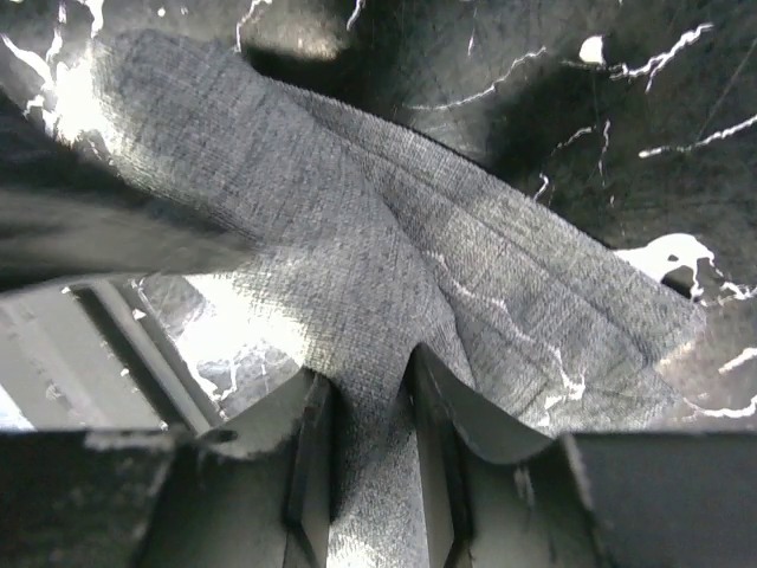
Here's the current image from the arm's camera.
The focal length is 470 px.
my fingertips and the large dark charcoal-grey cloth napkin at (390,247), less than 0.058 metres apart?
yes

